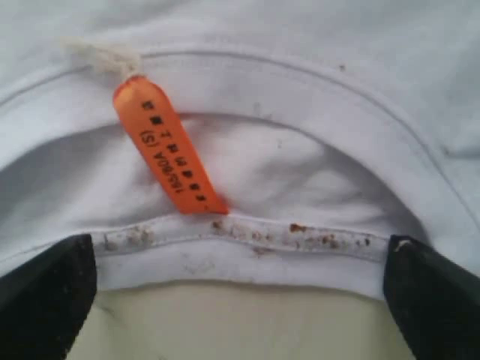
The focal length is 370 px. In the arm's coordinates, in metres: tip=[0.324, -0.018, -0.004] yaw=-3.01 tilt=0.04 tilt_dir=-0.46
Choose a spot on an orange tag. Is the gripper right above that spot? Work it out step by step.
Orange tag: pixel (169, 150)
Spot straight below the gripper: (244, 248)
Gap right in the image ≈ -0.022 m
Gap up in the image ≈ 0.038 m
Image right, in the arm's axes = (cos(yaw), sin(yaw)) = (cos(-3.01), sin(-3.01)) = (-0.991, -0.131)
Image up, in the arm's axes = (-sin(yaw), cos(yaw)) = (0.131, -0.991)
Move = gap right * image right + gap up * image up = -0.022 * (-0.991, -0.131) + 0.038 * (0.131, -0.991) = (0.027, -0.035) m
Target = tip + move = (0.324, -0.018) + (0.027, -0.035) = (0.351, -0.053) m
Length of the move = sqrt(0.027^2 + (-0.035)^2) = 0.044 m
Lined up (within 0.02 m)? 0.044 >= 0.02, so no
